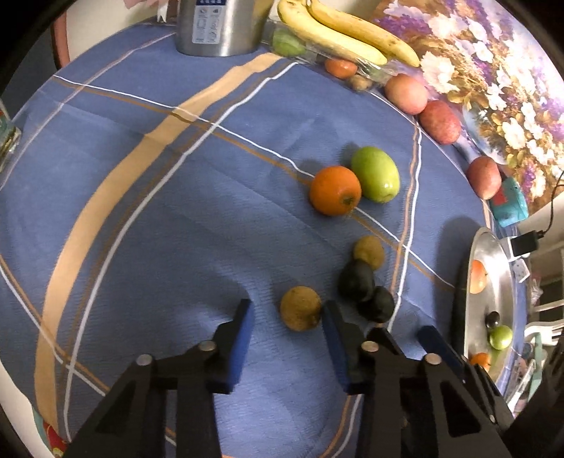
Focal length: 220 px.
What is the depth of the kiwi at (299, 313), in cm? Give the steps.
Actual span ≈ 2.6 cm
Edges: (299, 331), (301, 285)
Span in the image = √((301 − 299)² + (331 − 285)²) = 46 px
Depth = focal length × actual span / span in the image = 220 × 2.6 / 46 = 12.4 cm
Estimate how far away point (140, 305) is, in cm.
10.5
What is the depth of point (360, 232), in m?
0.161
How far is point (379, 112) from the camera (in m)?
0.225
